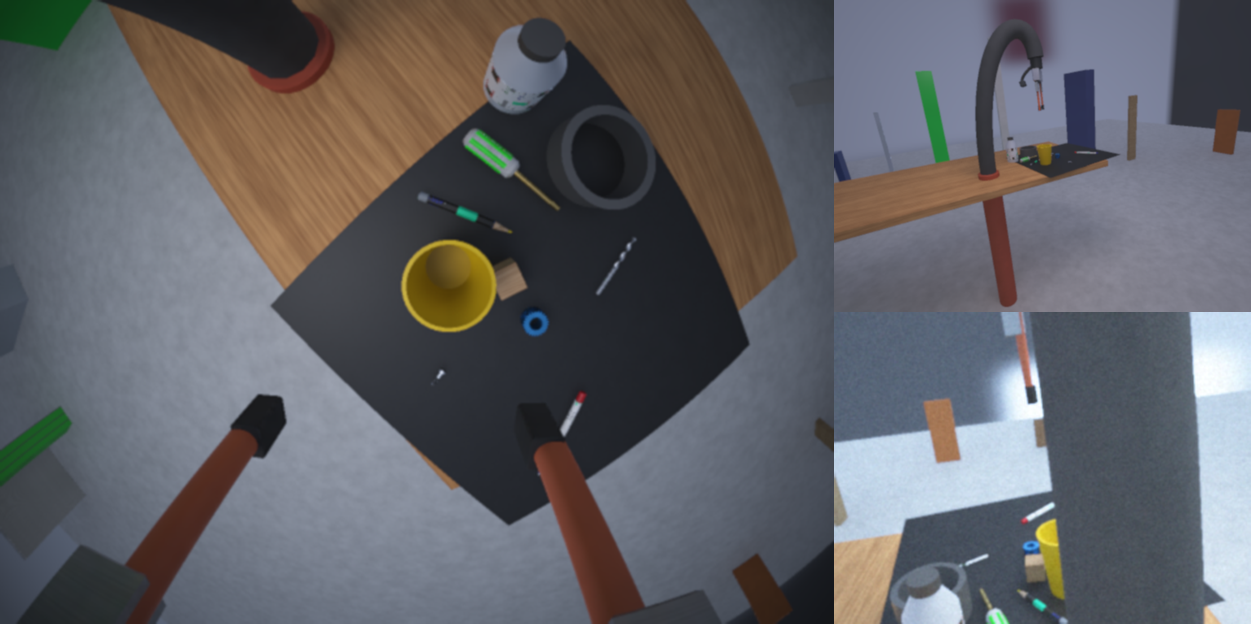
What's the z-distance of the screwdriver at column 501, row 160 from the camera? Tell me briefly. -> Estimated at 30.6 cm.
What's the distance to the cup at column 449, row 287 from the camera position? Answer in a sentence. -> Its depth is about 36.1 cm.
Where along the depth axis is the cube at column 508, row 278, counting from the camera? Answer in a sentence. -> The camera is 33.2 cm from the cube at column 508, row 278.
